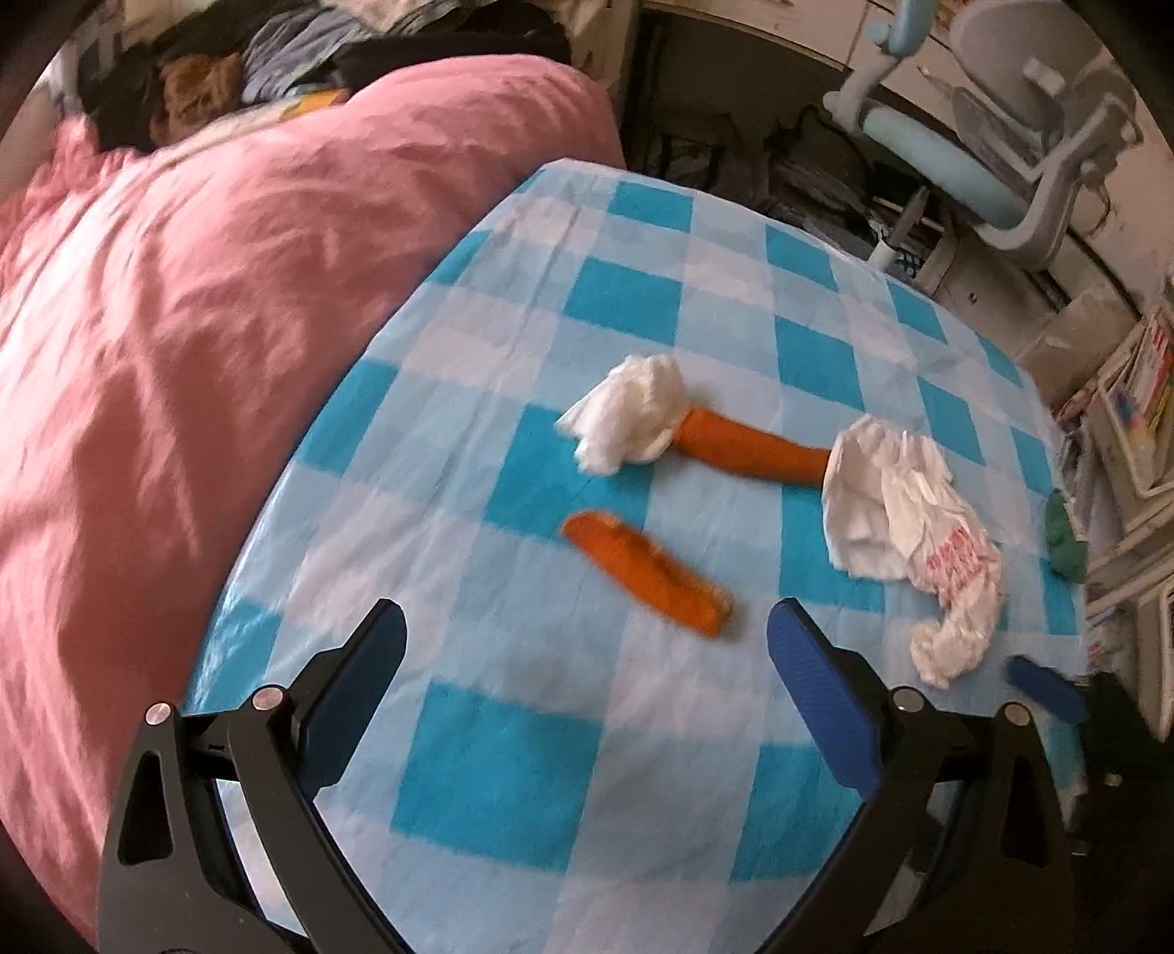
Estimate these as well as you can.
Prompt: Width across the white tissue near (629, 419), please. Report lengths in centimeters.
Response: 3.6

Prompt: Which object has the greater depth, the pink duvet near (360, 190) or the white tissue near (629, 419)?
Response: pink duvet

